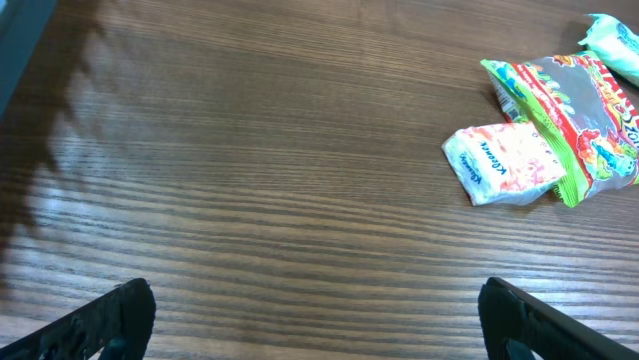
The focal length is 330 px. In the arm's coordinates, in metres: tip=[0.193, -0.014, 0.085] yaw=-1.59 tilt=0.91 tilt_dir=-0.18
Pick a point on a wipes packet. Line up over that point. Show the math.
Wipes packet: at (611, 40)
Spot straight below the gripper: (283, 313)
Offset right in the image ~ 0.318 m
Offset up in the image ~ 0.261 m
Image right, in the arm's axes = (cos(yaw), sin(yaw)) = (cos(-1.59), sin(-1.59)) = (-0.019, -1.000)
Image up, in the arm's axes = (-sin(yaw), cos(yaw)) = (1.000, -0.019)
Move = offset right * image right + offset up * image up = 0.318 * (-0.019, -1.000) + 0.261 * (1.000, -0.019) = (0.255, -0.323) m
New position = tip + move = (0.193, -0.014) + (0.255, -0.323) = (0.448, -0.337) m
Distance to move = sqrt(0.255**2 + (-0.323)**2) = 0.412 m
Lined up before moving (within 0.02 m)? 0.412 >= 0.02, so no
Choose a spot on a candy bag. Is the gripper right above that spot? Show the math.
Candy bag: at (560, 93)
Spot straight below the gripper: (283, 313)
Offset right in the image ~ 0.206 m
Offset up in the image ~ 0.162 m
Image right, in the arm's axes = (cos(yaw), sin(yaw)) = (cos(-1.59), sin(-1.59)) = (-0.019, -1.000)
Image up, in the arm's axes = (-sin(yaw), cos(yaw)) = (1.000, -0.019)
Move = offset right * image right + offset up * image up = 0.206 * (-0.019, -1.000) + 0.162 * (1.000, -0.019) = (0.158, -0.209) m
New position = tip + move = (0.193, -0.014) + (0.158, -0.209) = (0.351, -0.223) m
Distance to move = sqrt(0.158**2 + (-0.209)**2) = 0.262 m
Lined up (within 0.02 m)? 0.262 >= 0.02, so no
